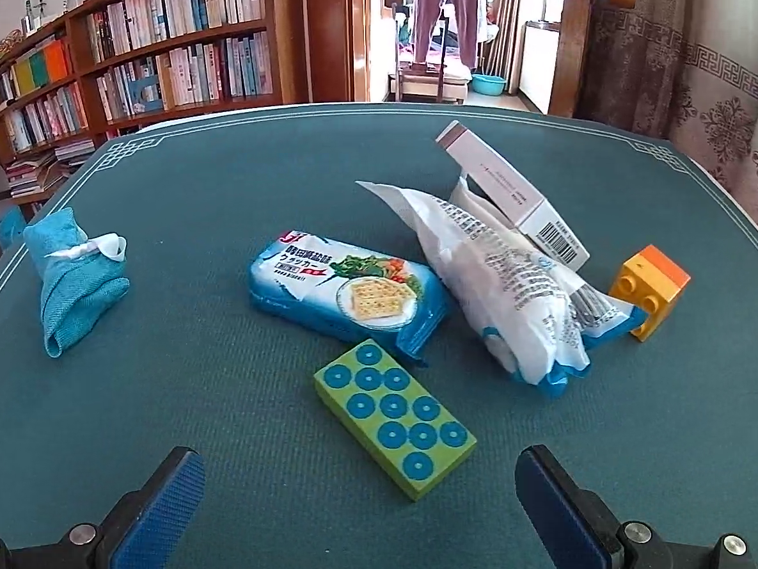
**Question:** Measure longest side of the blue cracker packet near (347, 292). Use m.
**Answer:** 0.091 metres

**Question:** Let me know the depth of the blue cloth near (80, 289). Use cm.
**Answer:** 16.3 centimetres

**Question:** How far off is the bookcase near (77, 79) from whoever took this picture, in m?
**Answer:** 0.919 metres

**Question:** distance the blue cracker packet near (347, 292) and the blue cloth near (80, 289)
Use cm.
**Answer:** 13.8 centimetres

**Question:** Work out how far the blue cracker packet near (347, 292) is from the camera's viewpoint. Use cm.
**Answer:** 16.5 centimetres

